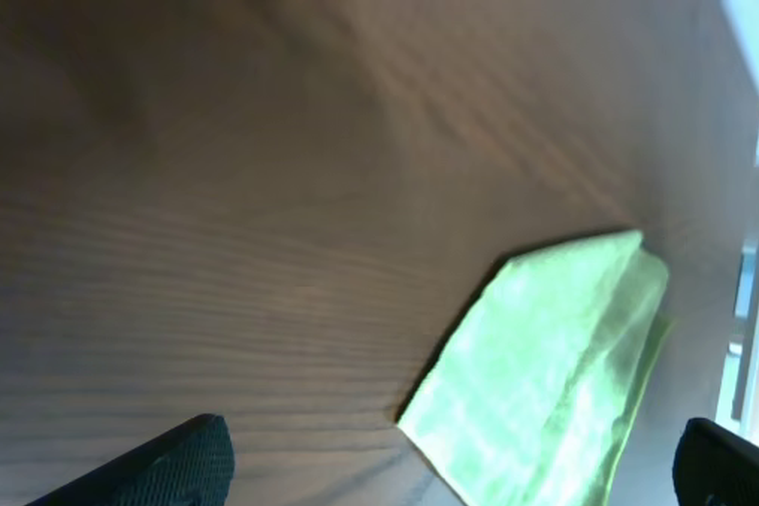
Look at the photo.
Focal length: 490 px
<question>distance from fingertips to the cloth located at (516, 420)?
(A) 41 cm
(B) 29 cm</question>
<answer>B</answer>
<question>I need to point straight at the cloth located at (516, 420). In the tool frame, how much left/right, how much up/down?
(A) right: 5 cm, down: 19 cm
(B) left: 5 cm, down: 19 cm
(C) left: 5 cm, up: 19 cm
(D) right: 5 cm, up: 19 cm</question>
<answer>A</answer>
